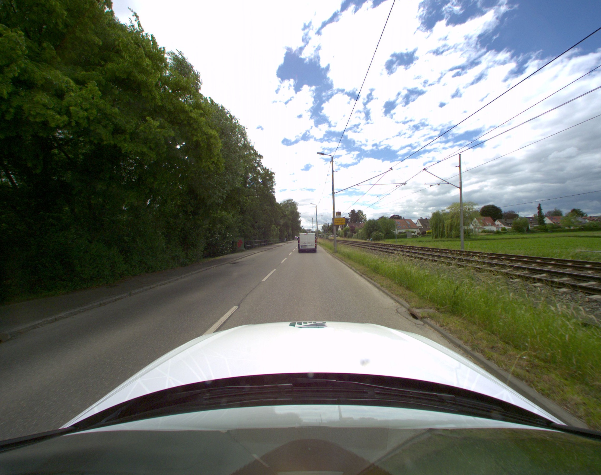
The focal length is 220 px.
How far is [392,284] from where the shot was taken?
6.45m

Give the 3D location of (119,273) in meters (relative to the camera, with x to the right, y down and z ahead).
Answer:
(-7.67, 1.53, 9.31)

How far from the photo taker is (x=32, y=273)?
768cm

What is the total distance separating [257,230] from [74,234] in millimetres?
27898

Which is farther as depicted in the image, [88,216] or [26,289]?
[88,216]

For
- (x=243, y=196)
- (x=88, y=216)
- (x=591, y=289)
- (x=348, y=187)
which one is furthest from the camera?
(x=348, y=187)

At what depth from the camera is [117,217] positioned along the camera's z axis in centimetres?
946

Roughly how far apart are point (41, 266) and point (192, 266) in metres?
6.68

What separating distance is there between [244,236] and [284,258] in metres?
17.9

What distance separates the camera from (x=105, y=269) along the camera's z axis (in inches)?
333

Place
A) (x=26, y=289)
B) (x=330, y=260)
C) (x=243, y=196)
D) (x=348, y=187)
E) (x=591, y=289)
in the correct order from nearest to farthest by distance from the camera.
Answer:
(x=591, y=289), (x=26, y=289), (x=330, y=260), (x=243, y=196), (x=348, y=187)

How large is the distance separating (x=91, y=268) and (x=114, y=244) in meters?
2.38

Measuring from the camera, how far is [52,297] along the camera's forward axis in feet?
21.7

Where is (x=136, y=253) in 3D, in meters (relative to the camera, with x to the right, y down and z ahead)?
(-7.64, 0.78, 10.21)

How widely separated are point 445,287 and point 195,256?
14833 mm

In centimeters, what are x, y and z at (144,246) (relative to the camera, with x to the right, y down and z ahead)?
(-761, 51, 1068)

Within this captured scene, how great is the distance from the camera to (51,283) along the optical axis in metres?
7.60

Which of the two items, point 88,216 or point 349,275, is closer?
point 349,275

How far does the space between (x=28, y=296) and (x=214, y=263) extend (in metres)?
7.58

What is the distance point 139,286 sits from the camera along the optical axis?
25.2ft

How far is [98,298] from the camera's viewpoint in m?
6.25

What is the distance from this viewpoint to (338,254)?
1742 centimetres
